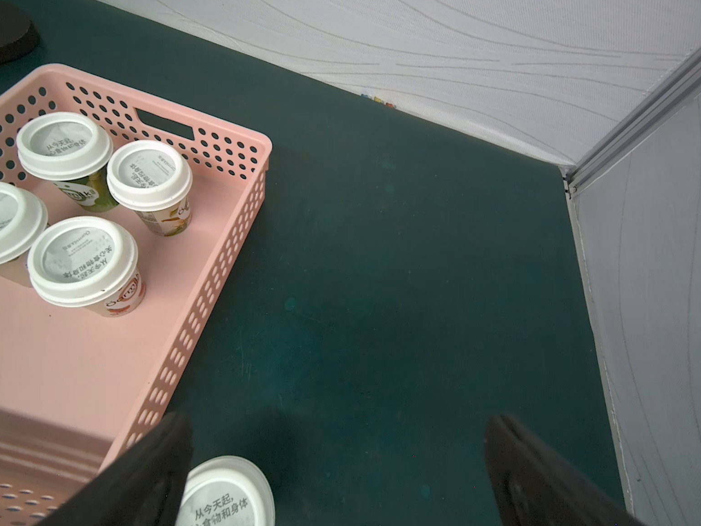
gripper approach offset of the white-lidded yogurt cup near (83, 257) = 16.3 centimetres
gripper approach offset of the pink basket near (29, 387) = 12.6 centimetres
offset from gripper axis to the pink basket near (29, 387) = 26.3 centimetres to the left, then 12.2 centimetres down
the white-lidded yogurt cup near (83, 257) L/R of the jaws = left
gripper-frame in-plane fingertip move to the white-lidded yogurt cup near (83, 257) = 20.7 centimetres to the left, then 2.3 centimetres down
